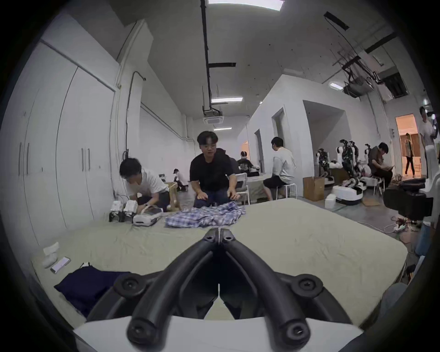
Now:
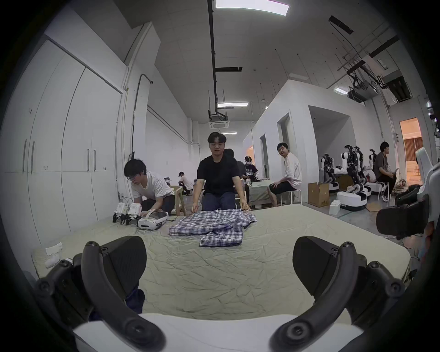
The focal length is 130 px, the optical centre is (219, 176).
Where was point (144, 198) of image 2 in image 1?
[139, 195]
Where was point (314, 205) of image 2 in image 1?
[309, 199]
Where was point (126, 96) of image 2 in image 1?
[119, 94]
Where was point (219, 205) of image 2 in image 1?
[213, 201]
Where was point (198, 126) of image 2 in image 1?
[192, 122]
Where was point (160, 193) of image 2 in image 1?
[155, 189]
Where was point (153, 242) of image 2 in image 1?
[148, 237]
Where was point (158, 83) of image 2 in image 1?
[151, 80]
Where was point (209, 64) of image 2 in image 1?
[203, 60]
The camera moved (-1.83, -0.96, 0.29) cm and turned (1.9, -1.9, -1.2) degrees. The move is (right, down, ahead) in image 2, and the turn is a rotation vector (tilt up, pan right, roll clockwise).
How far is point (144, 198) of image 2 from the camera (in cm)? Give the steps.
In image 1: (139, 195)
Lens distortion: too large to triangulate
Depth ≈ 156.4 cm
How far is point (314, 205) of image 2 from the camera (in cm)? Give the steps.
In image 1: (309, 199)
Lens distortion: too large to triangulate
Depth ≈ 224.0 cm
